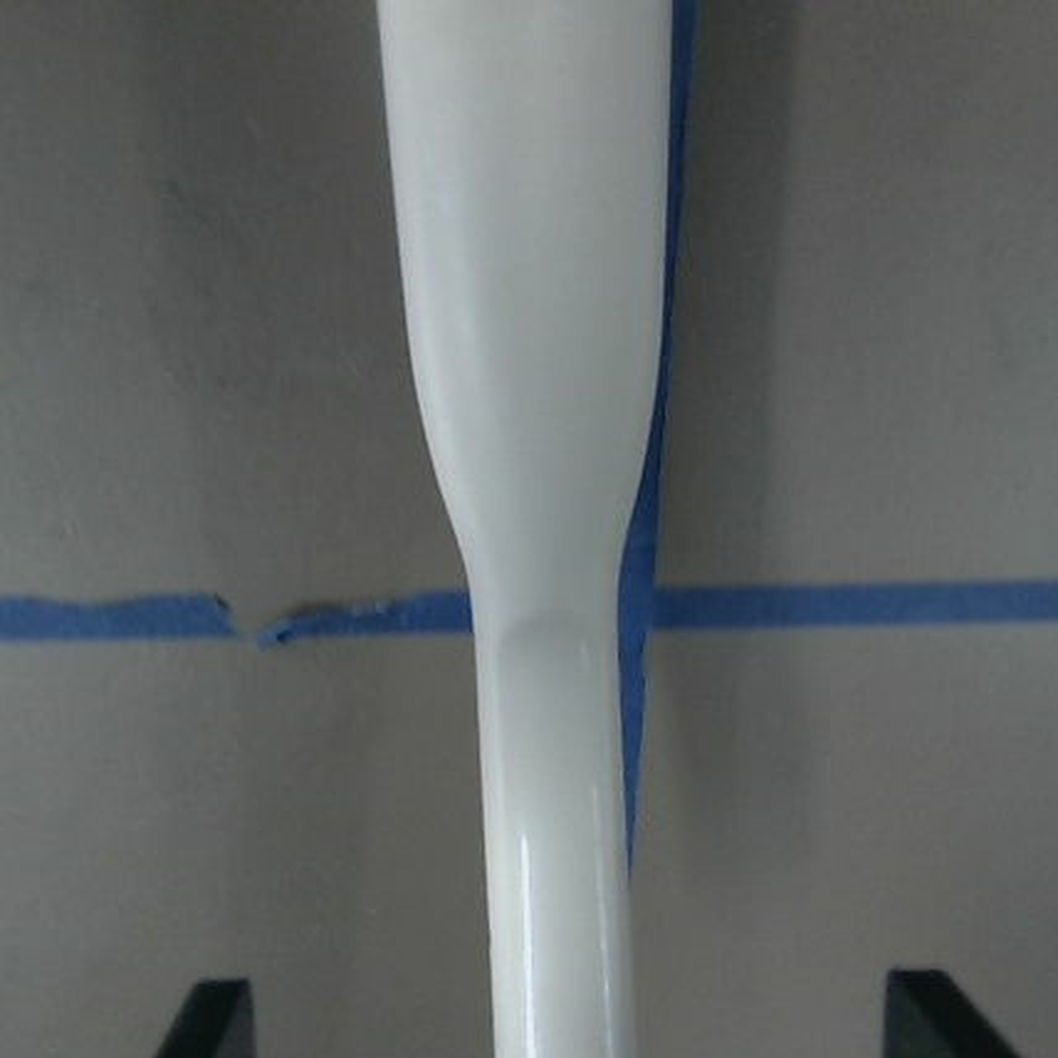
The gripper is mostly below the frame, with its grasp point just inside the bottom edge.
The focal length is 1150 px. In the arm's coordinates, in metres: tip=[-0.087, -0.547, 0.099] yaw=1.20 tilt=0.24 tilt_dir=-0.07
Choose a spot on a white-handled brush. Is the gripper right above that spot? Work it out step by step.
White-handled brush: pixel (527, 105)
Where the gripper would land: (539, 890)
Error right in the image: about 0.001 m
Error up in the image: about 0.119 m
Image right, in the arm's axes = (cos(yaw), sin(yaw)) = (cos(1.20), sin(1.20)) = (0.362, 0.932)
Image up, in the arm's axes = (-sin(yaw), cos(yaw)) = (-0.932, 0.362)
Move = error right * image right + error up * image up = 0.001 * (0.362, 0.932) + 0.119 * (-0.932, 0.362) = (-0.111, 0.044) m
Target = tip + move = (-0.087, -0.547) + (-0.111, 0.044) = (-0.198, -0.503) m
Length of the move = sqrt((-0.111)^2 + 0.044^2) = 0.119 m
Lined up (within 0.02 m)? 0.119 >= 0.02, so no
